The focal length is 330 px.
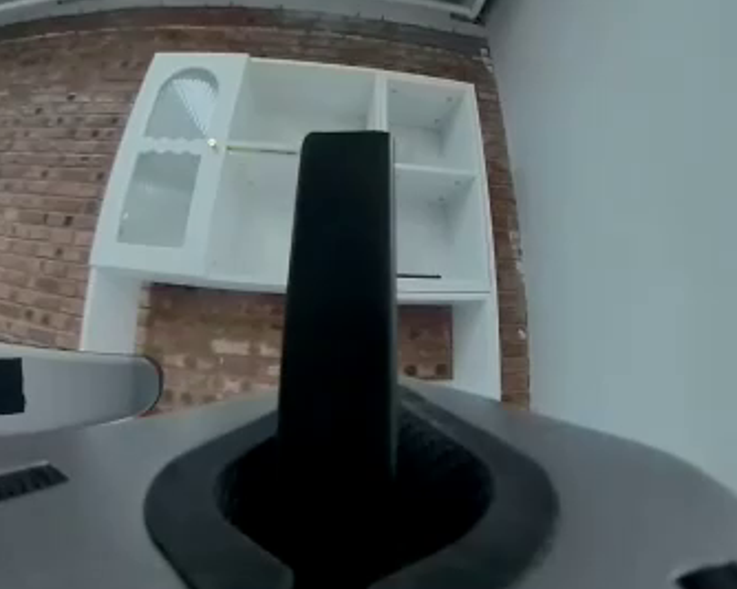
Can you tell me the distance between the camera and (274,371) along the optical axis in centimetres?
102.6

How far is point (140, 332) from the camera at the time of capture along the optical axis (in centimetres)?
96.5

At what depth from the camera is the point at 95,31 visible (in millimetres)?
971

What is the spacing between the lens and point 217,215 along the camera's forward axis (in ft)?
2.434

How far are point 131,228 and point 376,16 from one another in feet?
4.583

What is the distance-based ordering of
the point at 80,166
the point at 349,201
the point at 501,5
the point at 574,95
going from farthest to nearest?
the point at 501,5 > the point at 80,166 > the point at 574,95 > the point at 349,201

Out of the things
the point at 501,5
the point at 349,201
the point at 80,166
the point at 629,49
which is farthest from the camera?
the point at 501,5

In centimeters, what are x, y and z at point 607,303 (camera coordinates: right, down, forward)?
(64.9, 5.4, 81.3)

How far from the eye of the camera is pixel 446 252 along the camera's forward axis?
1.060 meters

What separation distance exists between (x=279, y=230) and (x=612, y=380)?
3.419ft

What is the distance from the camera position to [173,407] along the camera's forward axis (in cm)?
96.9

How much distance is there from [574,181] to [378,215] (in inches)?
42.54

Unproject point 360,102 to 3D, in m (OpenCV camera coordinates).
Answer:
(-0.026, -0.619, 0.956)

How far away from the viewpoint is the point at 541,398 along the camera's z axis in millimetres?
1100

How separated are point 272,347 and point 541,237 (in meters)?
0.969

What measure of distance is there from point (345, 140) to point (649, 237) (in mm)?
894

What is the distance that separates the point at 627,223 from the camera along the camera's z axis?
72.2 centimetres

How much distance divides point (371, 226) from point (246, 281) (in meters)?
0.705

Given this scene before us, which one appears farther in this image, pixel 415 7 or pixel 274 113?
pixel 415 7

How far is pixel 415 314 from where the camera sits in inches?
43.36

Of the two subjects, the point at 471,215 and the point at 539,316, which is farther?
the point at 539,316

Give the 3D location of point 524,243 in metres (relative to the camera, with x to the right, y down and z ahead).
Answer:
(0.592, -0.173, 1.190)
